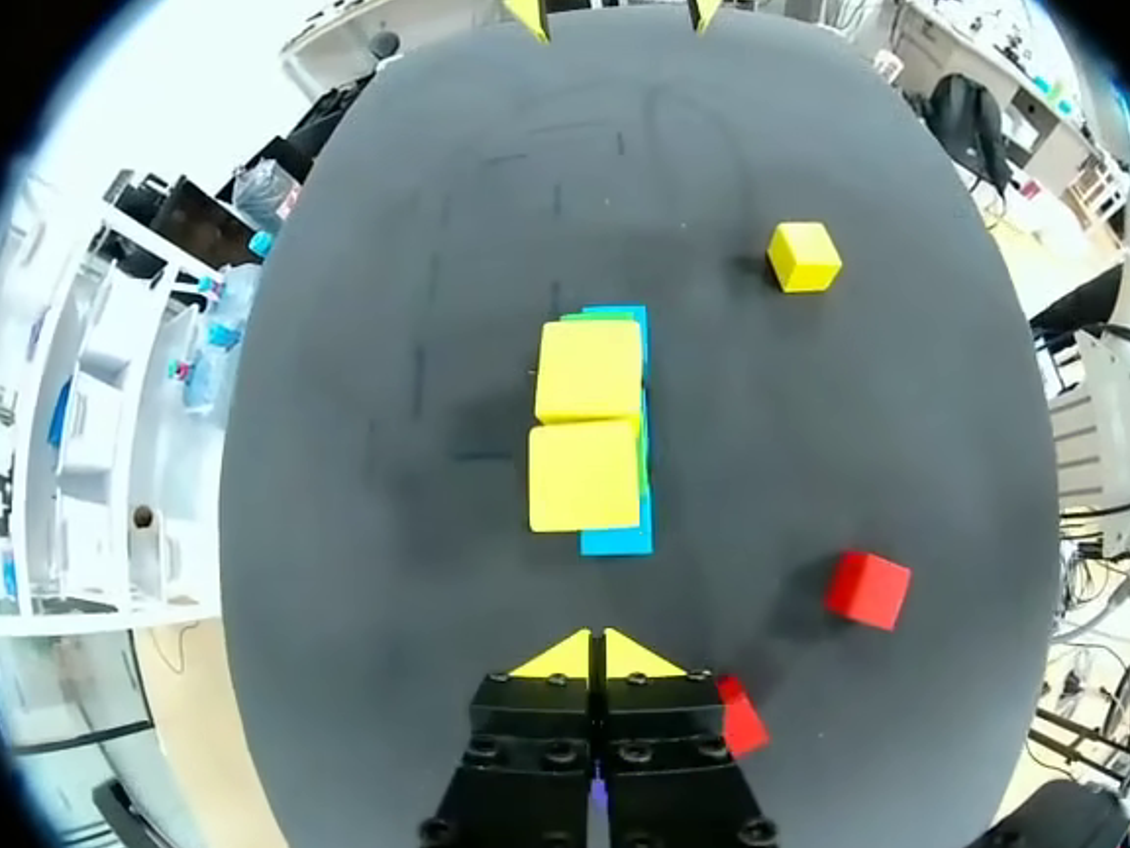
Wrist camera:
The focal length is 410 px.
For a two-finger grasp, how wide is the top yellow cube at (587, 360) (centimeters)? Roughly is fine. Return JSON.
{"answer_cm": 3}
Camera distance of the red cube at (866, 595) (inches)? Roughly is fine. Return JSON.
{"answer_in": 6}
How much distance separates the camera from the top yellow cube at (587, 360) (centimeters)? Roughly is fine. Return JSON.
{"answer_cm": 12}
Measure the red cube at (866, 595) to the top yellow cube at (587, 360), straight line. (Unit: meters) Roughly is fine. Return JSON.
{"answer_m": 0.16}
